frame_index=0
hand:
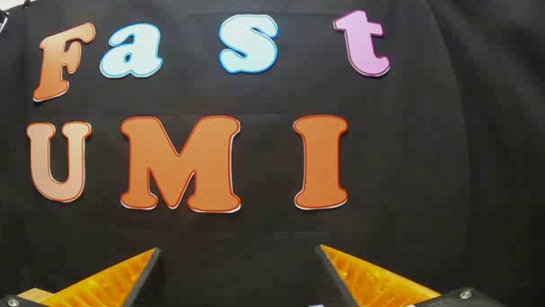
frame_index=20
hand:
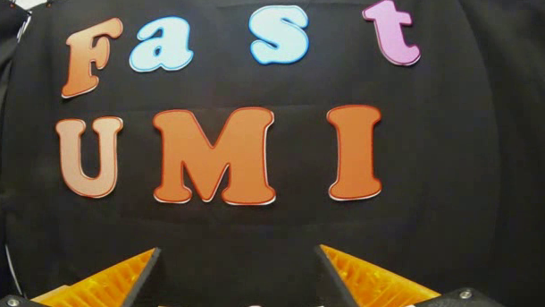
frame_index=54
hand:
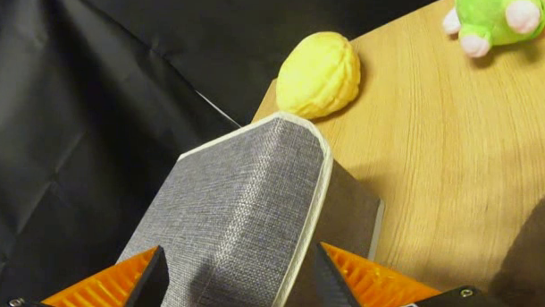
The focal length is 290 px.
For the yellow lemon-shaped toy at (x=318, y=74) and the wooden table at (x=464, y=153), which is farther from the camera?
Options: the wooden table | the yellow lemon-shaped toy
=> the yellow lemon-shaped toy
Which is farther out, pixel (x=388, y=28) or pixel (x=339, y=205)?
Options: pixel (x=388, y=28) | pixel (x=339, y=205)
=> pixel (x=388, y=28)
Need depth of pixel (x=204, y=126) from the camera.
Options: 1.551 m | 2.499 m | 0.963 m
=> 0.963 m
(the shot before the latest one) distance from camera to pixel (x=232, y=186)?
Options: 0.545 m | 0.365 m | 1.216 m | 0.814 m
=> 0.814 m
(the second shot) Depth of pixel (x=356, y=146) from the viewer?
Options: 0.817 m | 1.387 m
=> 0.817 m
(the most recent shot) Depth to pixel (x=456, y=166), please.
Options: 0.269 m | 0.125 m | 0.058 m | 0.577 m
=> 0.269 m
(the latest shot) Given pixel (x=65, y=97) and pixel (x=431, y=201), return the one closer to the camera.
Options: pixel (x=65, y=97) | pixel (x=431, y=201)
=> pixel (x=431, y=201)
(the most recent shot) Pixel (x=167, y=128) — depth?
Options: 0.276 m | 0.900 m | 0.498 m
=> 0.900 m
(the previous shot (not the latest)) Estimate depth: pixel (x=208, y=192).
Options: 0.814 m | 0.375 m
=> 0.814 m
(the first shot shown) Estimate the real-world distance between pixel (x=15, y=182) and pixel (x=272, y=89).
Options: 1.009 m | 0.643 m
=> 1.009 m
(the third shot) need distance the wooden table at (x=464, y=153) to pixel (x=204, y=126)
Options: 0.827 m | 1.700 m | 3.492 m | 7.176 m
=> 0.827 m
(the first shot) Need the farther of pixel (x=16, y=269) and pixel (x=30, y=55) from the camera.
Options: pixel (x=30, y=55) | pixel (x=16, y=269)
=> pixel (x=30, y=55)
